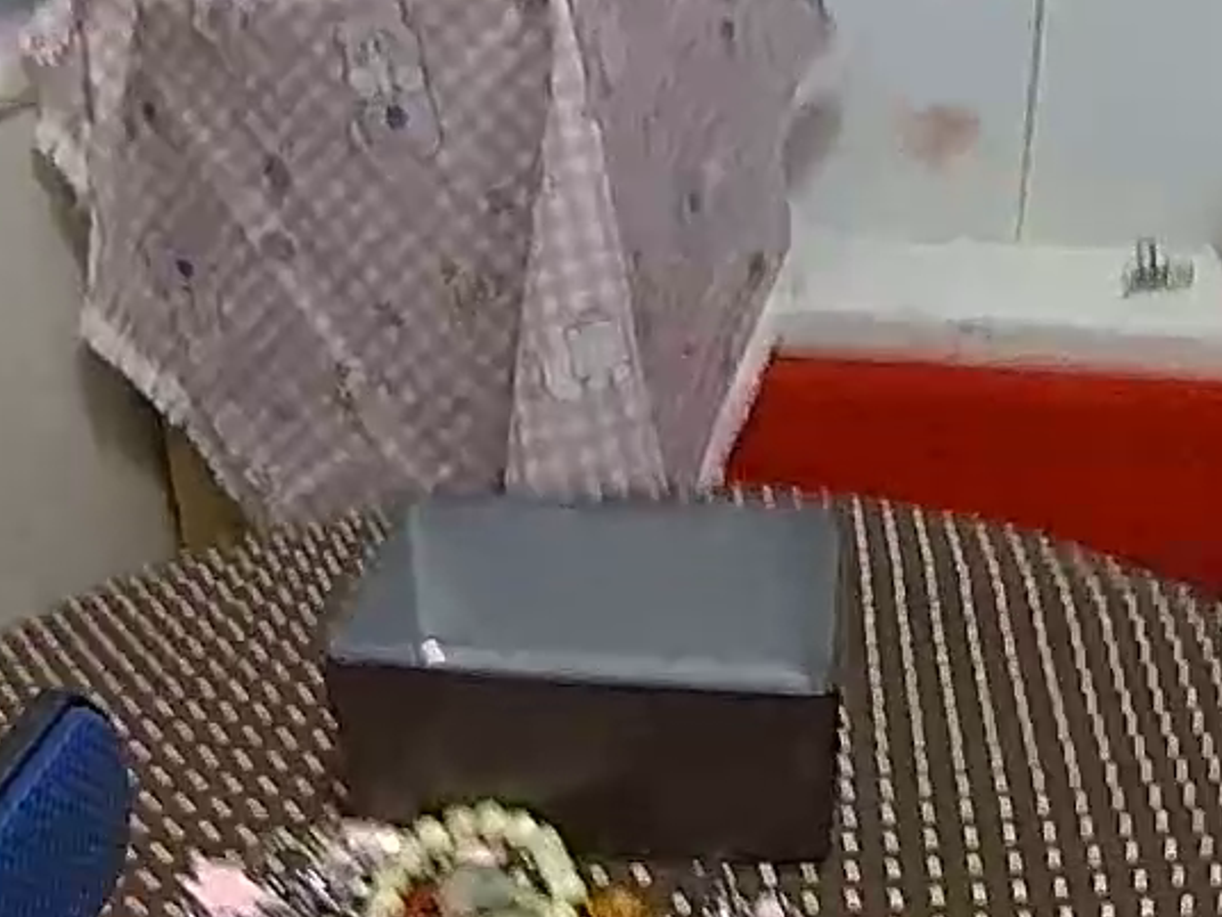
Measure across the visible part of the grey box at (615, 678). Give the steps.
True span ≈ 13.8 cm
Opposite edges: (326, 672), (839, 684)
Span in pixels = sqrt((839 - 326)^2 + (684 - 672)^2) = 513 px
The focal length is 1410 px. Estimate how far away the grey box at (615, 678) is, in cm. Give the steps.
Distance from the camera = focal length * true span / span in pixels = 1410 * 13.8 / 513 = 37.9 cm
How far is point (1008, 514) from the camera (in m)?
1.566
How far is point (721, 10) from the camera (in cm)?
145.1
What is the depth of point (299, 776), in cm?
41.4
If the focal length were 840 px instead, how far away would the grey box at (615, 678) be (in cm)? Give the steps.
Distance from the camera = focal length * true span / span in pixels = 840 * 13.8 / 513 = 22.6 cm
